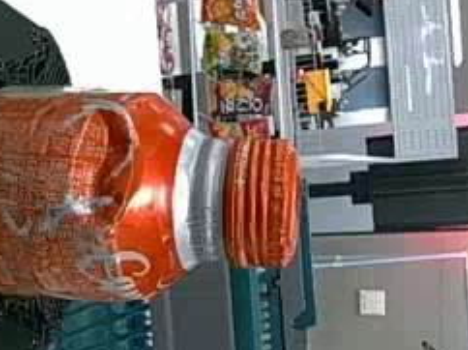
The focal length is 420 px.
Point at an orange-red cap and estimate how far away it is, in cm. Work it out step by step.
Position in the image: (262, 205)
Opposite edges: (263, 140), (263, 265)
Span in the image = 265 - 140 = 125 px
Real span ~ 3.9 cm
Distance from the camera = focal length * real span / span in the image = 420 * 3.9 / 125 = 13.1 cm
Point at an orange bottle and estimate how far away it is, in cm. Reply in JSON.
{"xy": [118, 215], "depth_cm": 11.7}
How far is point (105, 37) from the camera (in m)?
0.579
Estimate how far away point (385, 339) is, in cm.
213.5
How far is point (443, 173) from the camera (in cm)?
134.8
